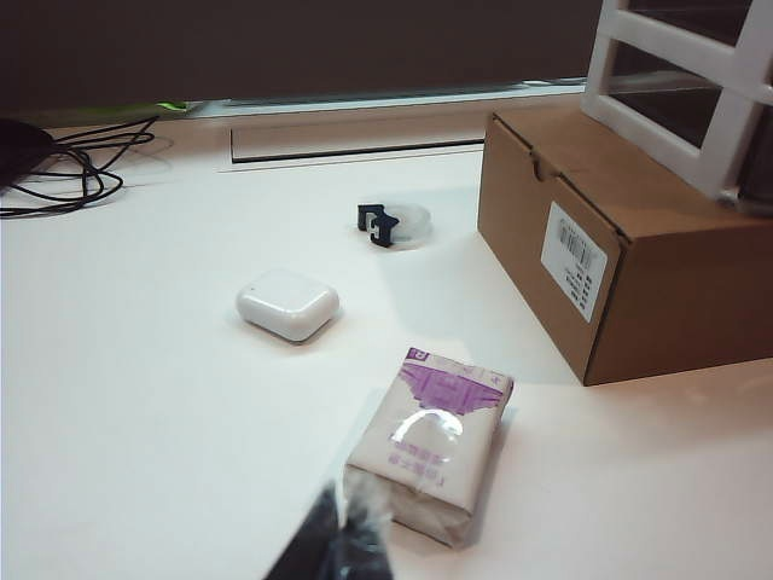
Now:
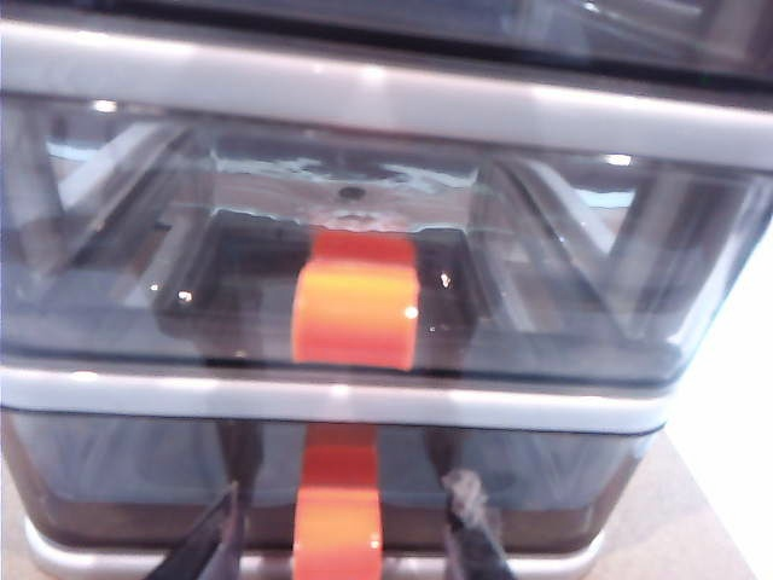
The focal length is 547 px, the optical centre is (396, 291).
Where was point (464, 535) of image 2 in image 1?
on the gripper
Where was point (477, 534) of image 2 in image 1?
on the gripper
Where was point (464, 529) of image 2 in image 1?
on the gripper
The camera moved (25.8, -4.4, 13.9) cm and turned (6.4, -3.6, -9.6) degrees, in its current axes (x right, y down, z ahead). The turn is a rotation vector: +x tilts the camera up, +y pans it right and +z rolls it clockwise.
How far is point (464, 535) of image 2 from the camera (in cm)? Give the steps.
Same point in image 1: it moves with the camera, so can't triangulate
Estimated depth ≈ 8.4 cm
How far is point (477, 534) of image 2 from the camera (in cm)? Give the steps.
Same point in image 1: it moves with the camera, so can't triangulate
Estimated depth ≈ 8.5 cm
